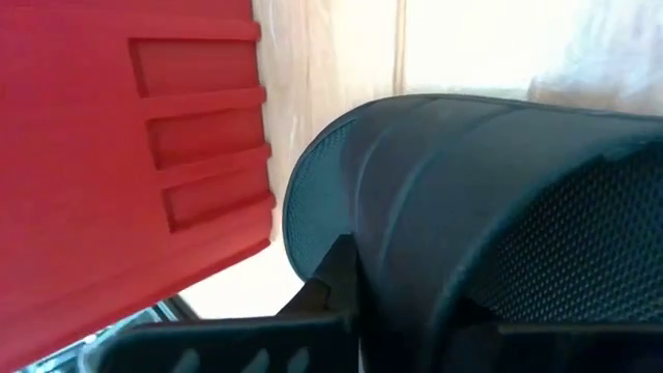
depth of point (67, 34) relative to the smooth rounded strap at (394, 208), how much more about 4.2 centimetres
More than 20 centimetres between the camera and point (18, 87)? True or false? false
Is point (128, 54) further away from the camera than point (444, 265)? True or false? true
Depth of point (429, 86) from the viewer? about 12.0 centimetres
